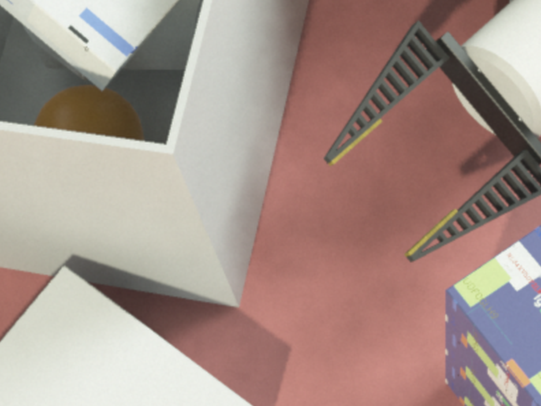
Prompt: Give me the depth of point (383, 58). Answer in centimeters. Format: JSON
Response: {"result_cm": 88.3}

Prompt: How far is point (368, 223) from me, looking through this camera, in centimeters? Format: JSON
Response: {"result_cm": 84.1}

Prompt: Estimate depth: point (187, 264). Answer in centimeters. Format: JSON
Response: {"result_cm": 77.3}

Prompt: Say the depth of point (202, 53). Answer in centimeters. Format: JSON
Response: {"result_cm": 65.5}

